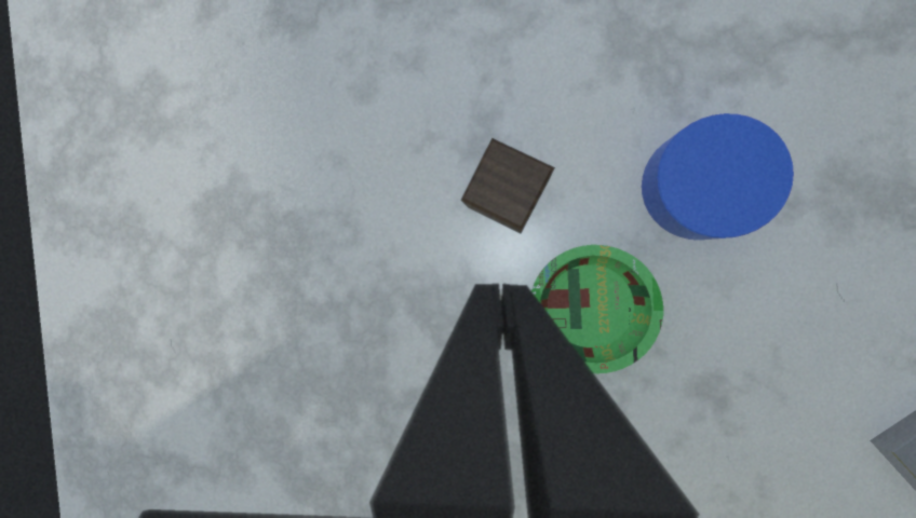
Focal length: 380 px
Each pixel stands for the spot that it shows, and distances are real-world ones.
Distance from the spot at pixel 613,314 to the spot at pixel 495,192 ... 7.7 centimetres
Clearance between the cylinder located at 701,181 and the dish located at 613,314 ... 1.9 centimetres
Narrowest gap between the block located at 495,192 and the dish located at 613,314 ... 1.7 centimetres
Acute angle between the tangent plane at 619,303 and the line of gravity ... 90°
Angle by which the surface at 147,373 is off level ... 0°
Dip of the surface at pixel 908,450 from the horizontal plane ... 1°
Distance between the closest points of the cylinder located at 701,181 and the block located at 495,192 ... 4.1 centimetres
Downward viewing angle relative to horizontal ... 81°
